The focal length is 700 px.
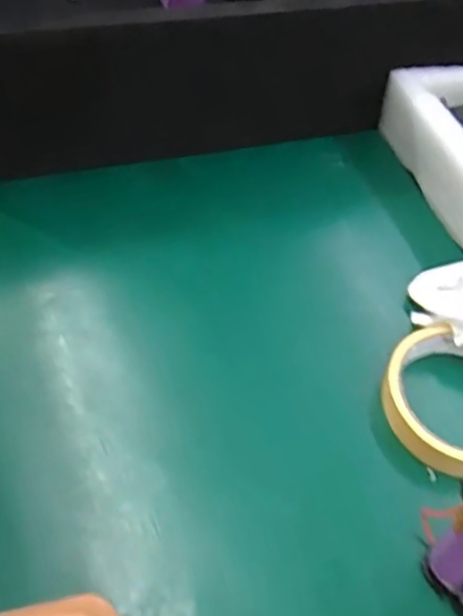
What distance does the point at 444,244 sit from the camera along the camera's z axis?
508 millimetres

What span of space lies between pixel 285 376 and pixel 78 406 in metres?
0.120

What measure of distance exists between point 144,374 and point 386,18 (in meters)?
0.312

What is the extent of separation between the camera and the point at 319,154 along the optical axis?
21.82 inches

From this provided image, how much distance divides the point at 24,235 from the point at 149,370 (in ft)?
0.444

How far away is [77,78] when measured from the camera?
0.452 m

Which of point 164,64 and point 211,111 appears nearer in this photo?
point 164,64

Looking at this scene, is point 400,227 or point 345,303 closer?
point 345,303

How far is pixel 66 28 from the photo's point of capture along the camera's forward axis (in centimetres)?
42.4

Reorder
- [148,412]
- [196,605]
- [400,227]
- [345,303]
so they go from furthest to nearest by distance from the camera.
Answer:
[400,227] > [345,303] > [148,412] > [196,605]

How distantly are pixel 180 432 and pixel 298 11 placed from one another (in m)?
0.294

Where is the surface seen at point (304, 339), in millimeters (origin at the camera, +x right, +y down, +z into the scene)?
(45, 19, 438)

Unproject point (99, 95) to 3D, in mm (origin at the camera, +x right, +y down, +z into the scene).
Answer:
(-90, -146, 470)

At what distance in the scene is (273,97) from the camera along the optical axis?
1.726 ft

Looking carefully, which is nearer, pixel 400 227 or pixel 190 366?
pixel 190 366

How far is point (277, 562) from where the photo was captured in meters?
0.352

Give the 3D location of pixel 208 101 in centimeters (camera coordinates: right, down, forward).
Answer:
(-1.7, -15.3, 50.9)

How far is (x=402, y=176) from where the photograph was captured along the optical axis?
550 mm

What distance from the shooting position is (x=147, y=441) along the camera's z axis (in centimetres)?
38.7

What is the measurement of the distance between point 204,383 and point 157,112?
0.208 metres

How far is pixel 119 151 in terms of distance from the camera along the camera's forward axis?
0.517 metres

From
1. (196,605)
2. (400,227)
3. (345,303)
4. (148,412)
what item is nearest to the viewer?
(196,605)

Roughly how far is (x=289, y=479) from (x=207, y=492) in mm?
43
